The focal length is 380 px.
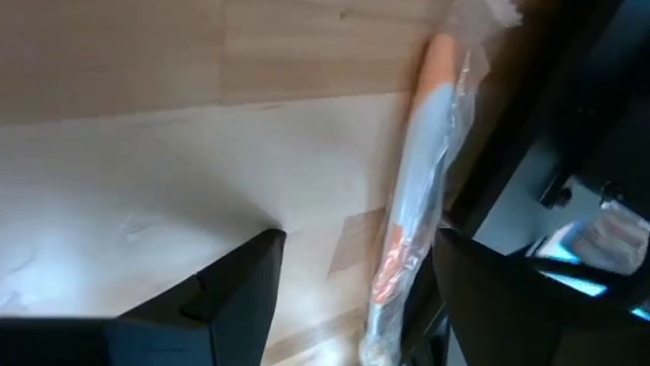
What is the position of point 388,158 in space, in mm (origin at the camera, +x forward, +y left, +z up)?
(98, -17, 7)

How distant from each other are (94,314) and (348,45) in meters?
0.074

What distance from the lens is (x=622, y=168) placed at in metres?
0.095

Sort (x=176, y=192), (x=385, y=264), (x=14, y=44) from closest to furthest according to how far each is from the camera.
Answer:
(x=14, y=44)
(x=176, y=192)
(x=385, y=264)

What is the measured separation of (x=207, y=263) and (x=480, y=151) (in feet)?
0.307

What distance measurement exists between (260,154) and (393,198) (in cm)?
4.9

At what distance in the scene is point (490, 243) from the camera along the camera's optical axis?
0.403 feet

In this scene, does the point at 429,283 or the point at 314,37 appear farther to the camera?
the point at 429,283

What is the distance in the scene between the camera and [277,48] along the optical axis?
0.058 meters

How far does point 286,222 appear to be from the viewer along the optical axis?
0.092 meters

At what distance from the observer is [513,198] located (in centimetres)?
11.3

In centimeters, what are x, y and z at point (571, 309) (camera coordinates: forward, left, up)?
(6.2, -4.1, -2.1)

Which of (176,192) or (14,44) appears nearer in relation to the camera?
(14,44)

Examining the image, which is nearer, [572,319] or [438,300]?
[572,319]

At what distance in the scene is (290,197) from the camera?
0.283 ft

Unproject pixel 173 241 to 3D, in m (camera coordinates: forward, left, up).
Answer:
(0.075, 0.030, -0.012)

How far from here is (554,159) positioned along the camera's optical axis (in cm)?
10.8

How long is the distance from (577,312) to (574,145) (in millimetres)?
63

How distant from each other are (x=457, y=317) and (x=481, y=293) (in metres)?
0.015

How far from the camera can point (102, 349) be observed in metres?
0.035

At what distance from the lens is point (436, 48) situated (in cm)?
8.0

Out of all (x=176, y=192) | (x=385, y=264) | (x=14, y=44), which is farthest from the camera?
(x=385, y=264)

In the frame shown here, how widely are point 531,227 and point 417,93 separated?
0.074 meters
